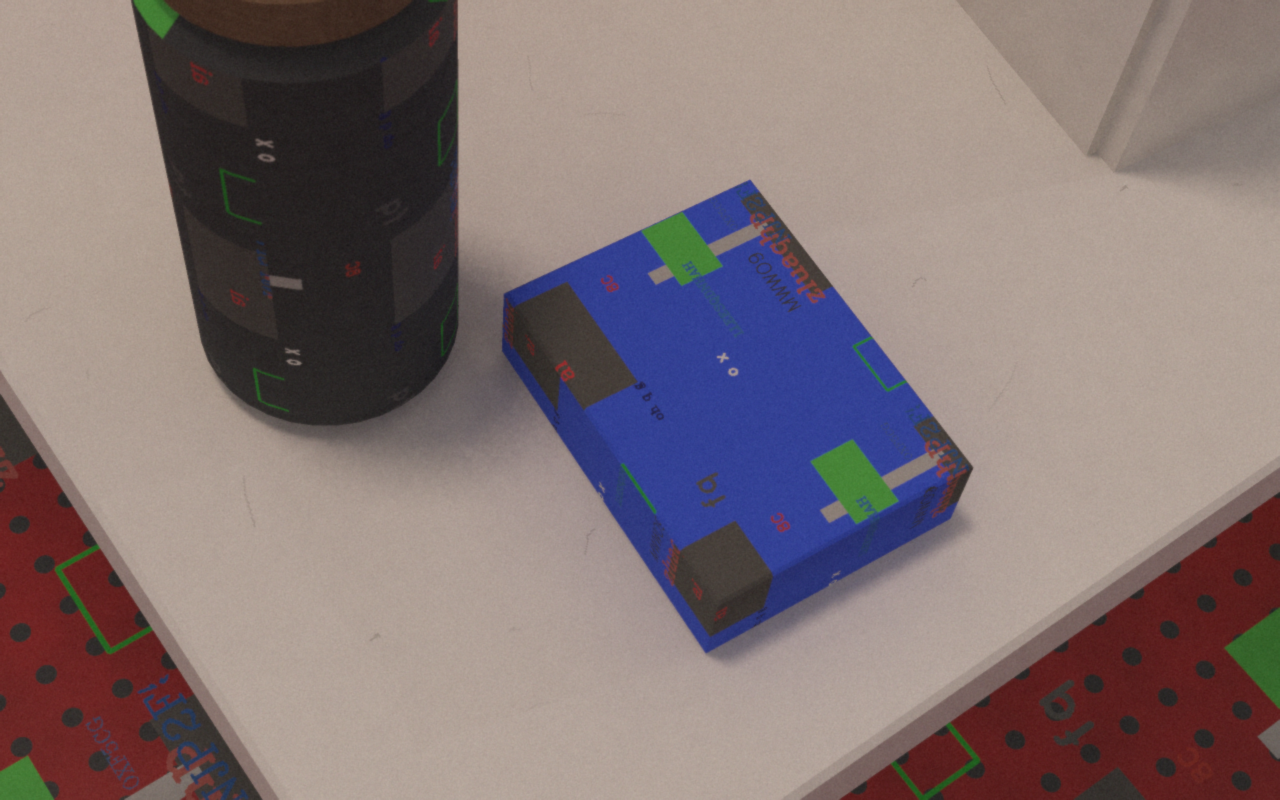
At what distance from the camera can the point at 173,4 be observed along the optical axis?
0.360 m

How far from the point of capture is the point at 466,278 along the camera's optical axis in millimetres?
501

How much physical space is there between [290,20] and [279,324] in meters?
0.096

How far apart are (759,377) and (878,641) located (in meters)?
0.066

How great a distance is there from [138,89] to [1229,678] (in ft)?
2.700

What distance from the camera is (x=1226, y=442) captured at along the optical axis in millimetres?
493

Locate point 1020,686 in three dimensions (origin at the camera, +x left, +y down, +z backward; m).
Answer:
(-0.215, 0.162, -1.144)

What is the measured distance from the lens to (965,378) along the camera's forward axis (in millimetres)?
497

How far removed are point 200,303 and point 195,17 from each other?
0.105 metres

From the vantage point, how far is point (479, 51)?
538 millimetres

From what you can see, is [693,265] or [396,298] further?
[693,265]

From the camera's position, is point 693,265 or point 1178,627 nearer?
point 693,265

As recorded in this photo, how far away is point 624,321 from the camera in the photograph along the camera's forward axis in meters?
0.466

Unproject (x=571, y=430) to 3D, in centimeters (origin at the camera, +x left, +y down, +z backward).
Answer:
(1.6, 0.7, -46.9)

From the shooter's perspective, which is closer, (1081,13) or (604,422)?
(604,422)

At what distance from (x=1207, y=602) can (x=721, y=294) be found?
0.788 metres

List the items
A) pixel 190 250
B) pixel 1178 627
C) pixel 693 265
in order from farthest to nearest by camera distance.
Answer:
pixel 1178 627
pixel 693 265
pixel 190 250

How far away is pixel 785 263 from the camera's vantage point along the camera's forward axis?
1.568 ft

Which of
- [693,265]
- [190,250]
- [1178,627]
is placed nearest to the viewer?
[190,250]

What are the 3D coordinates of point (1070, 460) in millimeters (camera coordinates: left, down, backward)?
(-104, 15, -487)

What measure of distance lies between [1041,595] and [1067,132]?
0.138m

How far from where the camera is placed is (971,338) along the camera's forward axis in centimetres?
50.3

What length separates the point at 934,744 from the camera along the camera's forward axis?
1.123 metres
